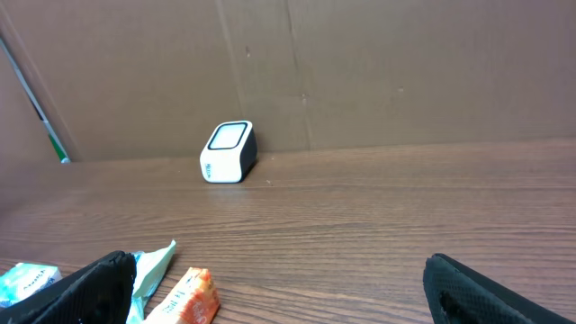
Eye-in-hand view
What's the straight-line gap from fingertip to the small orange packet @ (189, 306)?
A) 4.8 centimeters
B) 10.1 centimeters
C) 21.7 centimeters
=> C
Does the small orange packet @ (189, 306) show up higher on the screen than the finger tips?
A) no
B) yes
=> A
